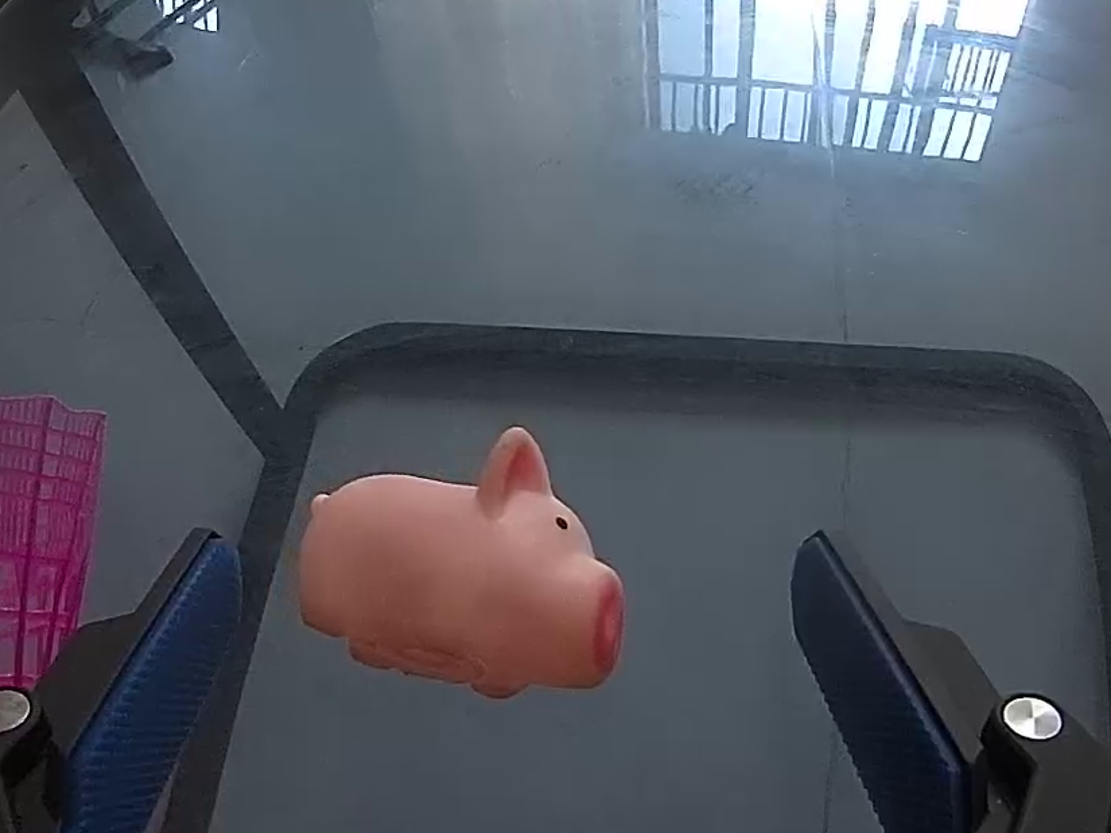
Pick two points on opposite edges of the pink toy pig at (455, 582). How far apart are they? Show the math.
Physical size ≈ 3.2 cm
Opposite edges: (421, 478), (494, 699)
Size in pixels = √((494 - 421)² + (699 - 478)²) = 233 px
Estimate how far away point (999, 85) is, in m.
0.198
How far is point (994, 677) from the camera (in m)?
0.113
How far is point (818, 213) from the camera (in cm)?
17.7
